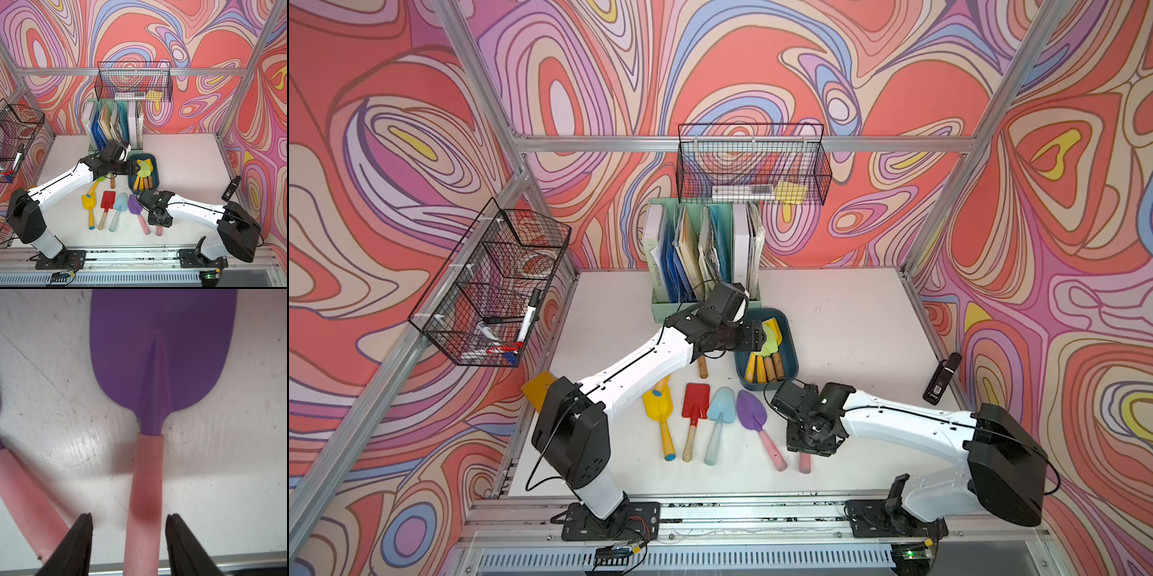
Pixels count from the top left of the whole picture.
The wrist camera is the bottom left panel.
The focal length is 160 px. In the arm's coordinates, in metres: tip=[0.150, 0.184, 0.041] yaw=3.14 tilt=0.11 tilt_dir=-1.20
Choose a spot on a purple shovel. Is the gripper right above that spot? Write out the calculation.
Purple shovel: at (162, 351)
Going straight down, the gripper lands at: (134, 516)
Error right in the image ≈ 0.014 m
Error up in the image ≈ 0.088 m
Image right, in the arm's axes = (cos(yaw), sin(yaw)) = (cos(3.14), sin(3.14)) = (-1.000, 0.002)
Image up, in the arm's axes = (-sin(yaw), cos(yaw)) = (-0.002, -1.000)
Move = error right × image right + error up × image up = 0.014 × (-1.000, 0.002) + 0.088 × (-0.002, -1.000) = (-0.014, -0.088) m
Target = tip + move = (0.150, 0.184) + (-0.014, -0.088) = (0.136, 0.096) m
Length of the move = √((-0.014)² + (-0.088)²) = 0.089 m
Lined up (within 0.02 m)? 0.089 ≥ 0.02, so no
